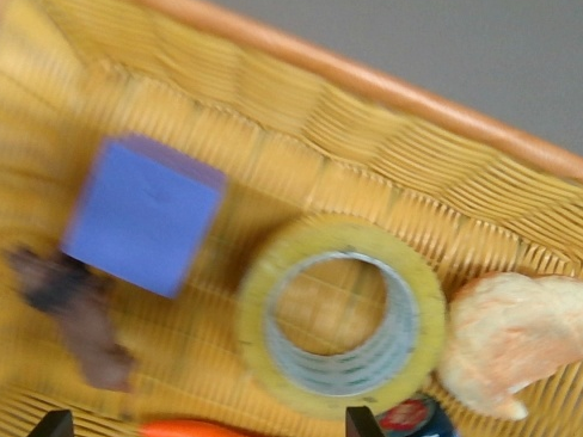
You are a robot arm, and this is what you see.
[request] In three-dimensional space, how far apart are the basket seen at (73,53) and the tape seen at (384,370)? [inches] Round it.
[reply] Looks like 10 in.
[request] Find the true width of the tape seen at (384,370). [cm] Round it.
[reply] 11 cm wide.
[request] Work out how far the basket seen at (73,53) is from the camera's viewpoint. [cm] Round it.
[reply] Roughly 25 cm.
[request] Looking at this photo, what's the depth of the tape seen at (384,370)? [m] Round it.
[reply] I'd say 0.26 m.
